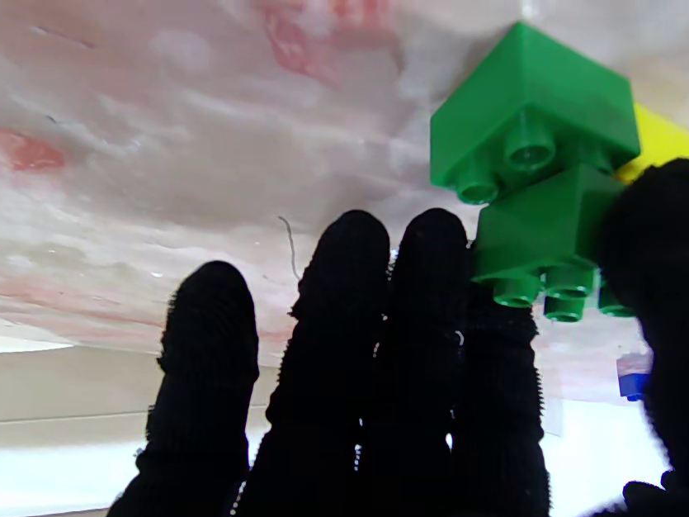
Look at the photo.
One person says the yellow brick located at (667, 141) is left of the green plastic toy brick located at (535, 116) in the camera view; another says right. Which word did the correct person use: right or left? right
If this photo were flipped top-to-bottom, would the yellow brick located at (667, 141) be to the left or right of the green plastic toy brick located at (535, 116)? right
